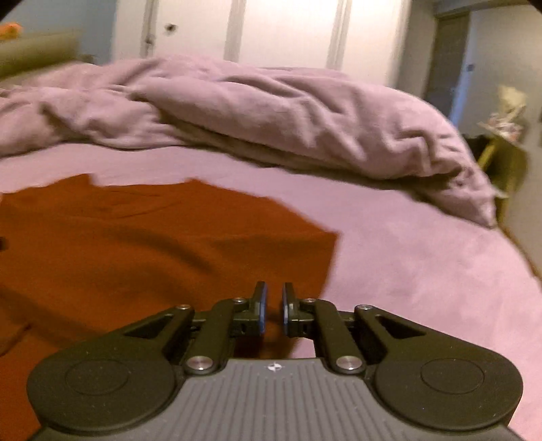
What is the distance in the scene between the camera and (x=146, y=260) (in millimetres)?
196

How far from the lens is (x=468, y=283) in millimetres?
221

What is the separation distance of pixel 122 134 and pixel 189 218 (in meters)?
0.366

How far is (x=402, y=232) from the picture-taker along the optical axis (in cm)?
28.8

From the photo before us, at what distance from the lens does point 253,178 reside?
0.374m

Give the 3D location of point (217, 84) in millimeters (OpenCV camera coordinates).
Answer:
(-114, -288, 437)

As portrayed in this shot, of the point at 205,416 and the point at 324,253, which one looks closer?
the point at 205,416

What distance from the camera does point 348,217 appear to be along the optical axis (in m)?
0.302

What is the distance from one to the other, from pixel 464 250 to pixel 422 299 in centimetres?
14.0

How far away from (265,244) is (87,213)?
0.708ft

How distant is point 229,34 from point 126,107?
65.81 inches

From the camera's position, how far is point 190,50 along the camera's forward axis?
5.330ft

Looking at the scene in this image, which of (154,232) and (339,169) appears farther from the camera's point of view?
(339,169)

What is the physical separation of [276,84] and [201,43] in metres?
1.818

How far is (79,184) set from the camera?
28.3 centimetres

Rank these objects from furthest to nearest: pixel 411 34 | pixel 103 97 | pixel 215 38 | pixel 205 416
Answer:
pixel 411 34 → pixel 215 38 → pixel 103 97 → pixel 205 416

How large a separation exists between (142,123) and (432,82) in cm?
373.9

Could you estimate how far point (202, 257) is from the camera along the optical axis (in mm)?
197

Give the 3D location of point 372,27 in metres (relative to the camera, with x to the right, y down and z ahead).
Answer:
(0.746, -1.534, 1.367)

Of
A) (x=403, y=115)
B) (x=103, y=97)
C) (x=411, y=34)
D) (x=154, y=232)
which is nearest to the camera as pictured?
(x=154, y=232)

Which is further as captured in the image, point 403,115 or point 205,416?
point 403,115

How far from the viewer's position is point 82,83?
632 mm

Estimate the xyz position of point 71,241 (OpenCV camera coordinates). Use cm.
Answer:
(-20.8, 1.3, 19.7)
